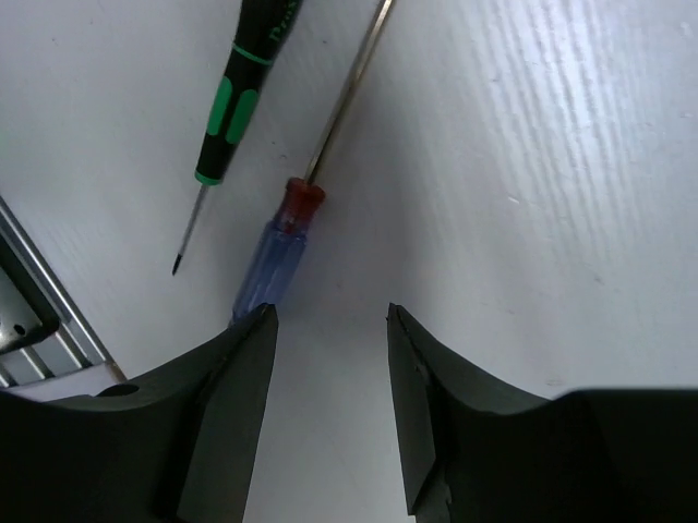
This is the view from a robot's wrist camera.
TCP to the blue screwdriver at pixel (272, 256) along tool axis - 1 in.
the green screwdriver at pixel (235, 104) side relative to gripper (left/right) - Left.
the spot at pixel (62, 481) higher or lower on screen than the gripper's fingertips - Lower.
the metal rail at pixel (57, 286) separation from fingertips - 6 in.
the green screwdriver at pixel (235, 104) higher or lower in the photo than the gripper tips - Higher.
